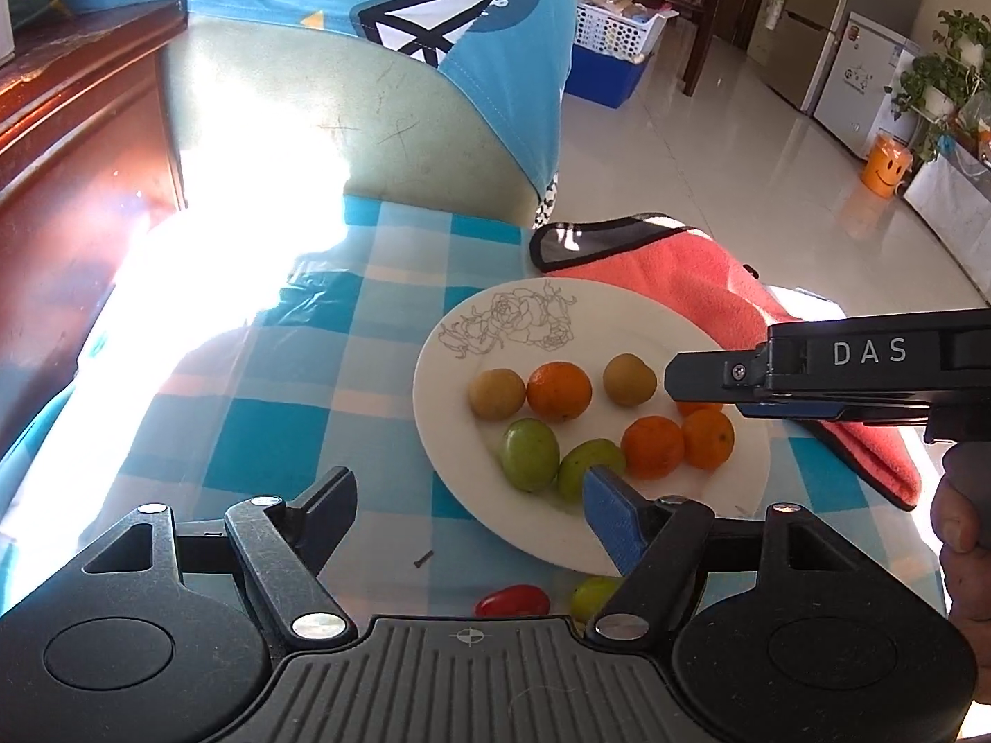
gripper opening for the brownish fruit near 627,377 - 3.0 cm.
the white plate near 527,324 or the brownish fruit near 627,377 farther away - The white plate.
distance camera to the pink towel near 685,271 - 36.3 cm.
